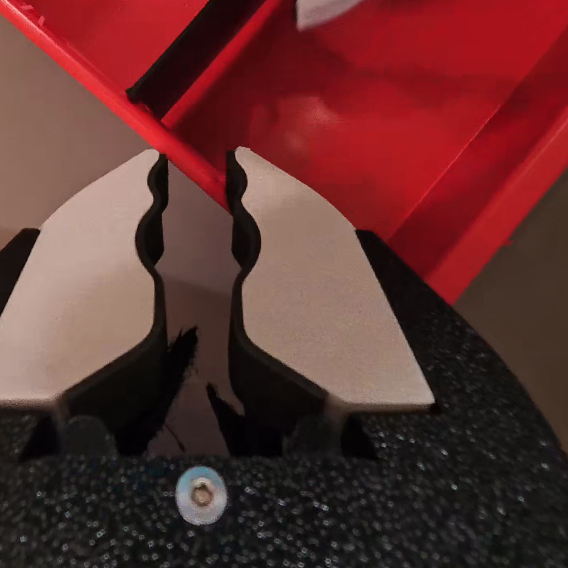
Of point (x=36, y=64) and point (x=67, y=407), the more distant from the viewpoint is point (x=36, y=64).
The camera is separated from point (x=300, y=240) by 9.4 cm.
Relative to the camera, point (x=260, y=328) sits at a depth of 7.7 cm.
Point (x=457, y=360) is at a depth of 7.9 cm.
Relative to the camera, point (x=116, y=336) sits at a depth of 7.1 cm.
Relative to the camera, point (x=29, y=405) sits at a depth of 6.1 cm.
